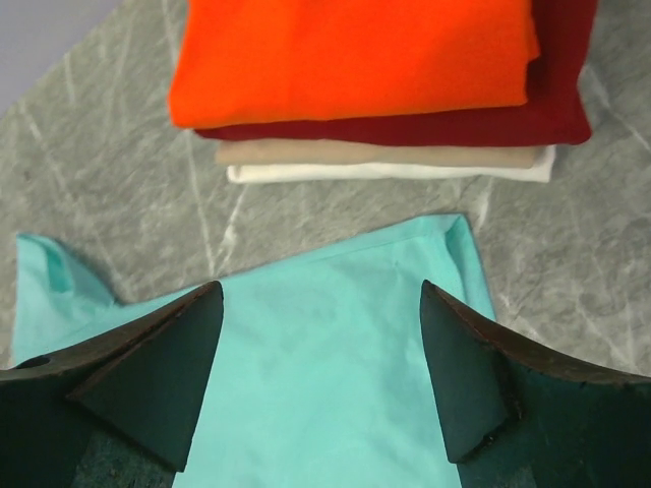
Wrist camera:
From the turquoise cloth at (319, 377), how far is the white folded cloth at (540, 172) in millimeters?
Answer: approximately 237 mm
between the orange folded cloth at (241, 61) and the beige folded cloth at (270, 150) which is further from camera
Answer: the beige folded cloth
